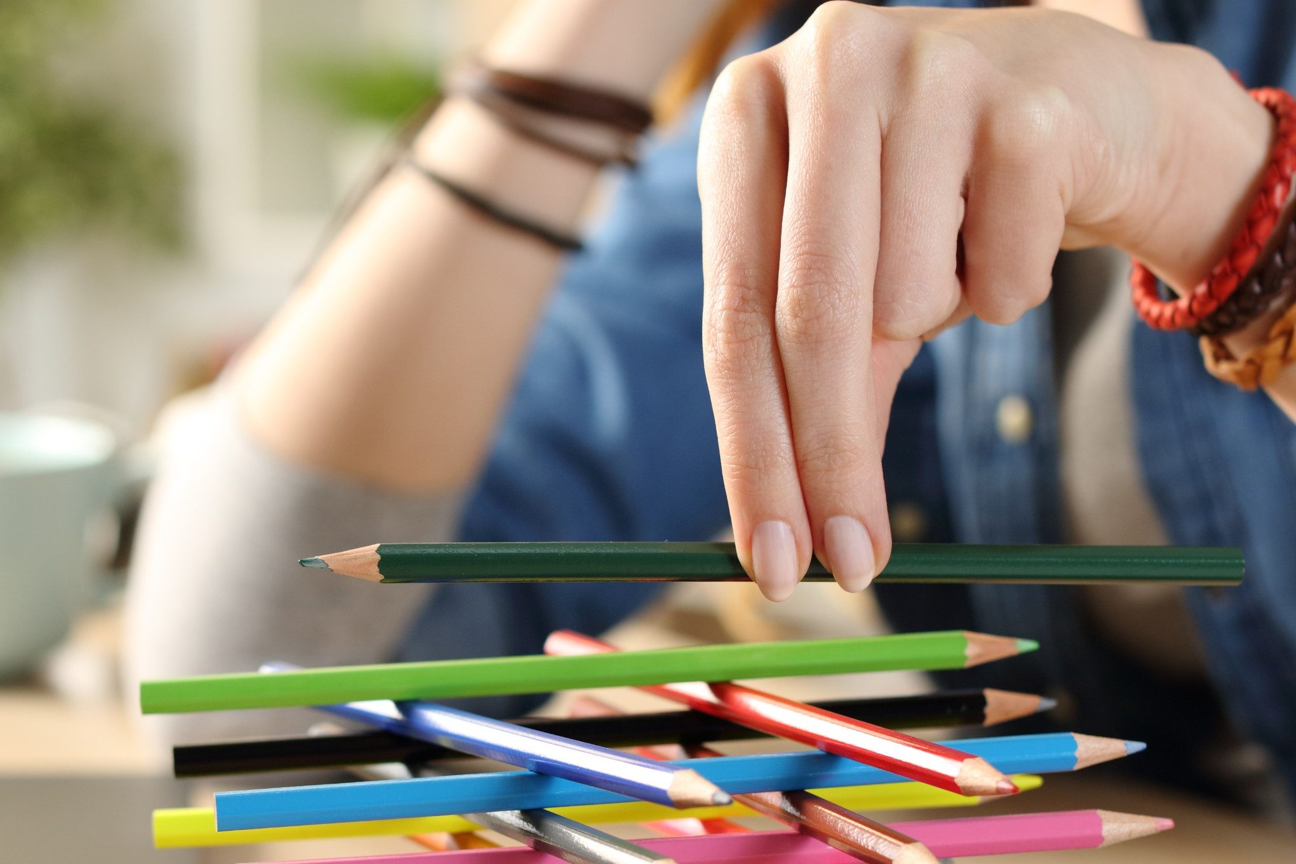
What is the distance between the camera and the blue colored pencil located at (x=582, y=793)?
About 435 millimeters.
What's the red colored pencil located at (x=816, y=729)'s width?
7 millimeters wide.
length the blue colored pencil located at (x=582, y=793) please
Best guess, 169 millimeters.
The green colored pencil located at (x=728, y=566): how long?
Roughly 178 millimeters.
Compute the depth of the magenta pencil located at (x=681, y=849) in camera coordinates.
It's 430 millimeters away.
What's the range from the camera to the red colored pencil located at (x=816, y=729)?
441 millimeters.
